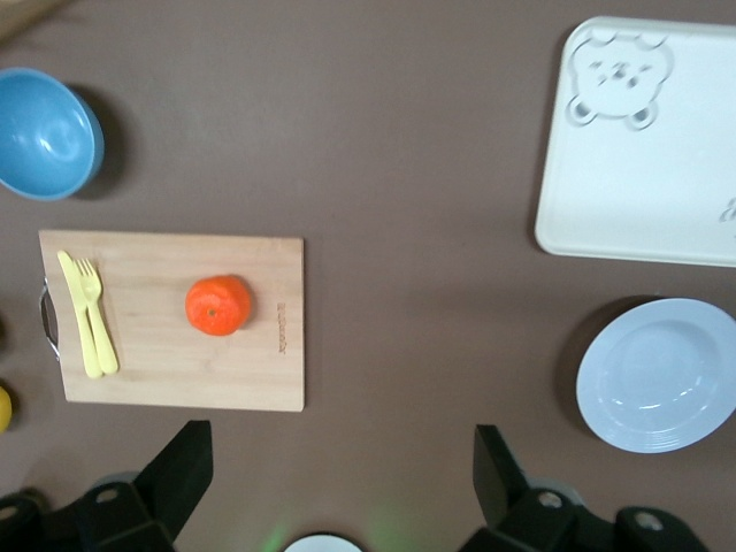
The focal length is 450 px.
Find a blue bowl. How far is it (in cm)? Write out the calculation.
Pixel: (44, 131)
Opposite edges: (52, 77), (52, 200)
Span in the image = 200 - 77 = 123 px
Actual span ≈ 13.2 cm
Distance = focal length · actual span / span in the image = 450 · 13.2 / 123 = 48.3 cm
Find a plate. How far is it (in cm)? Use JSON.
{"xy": [657, 376], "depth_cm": 59.9}
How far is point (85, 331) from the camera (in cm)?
57.5
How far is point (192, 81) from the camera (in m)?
0.515
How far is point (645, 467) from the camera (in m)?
0.645
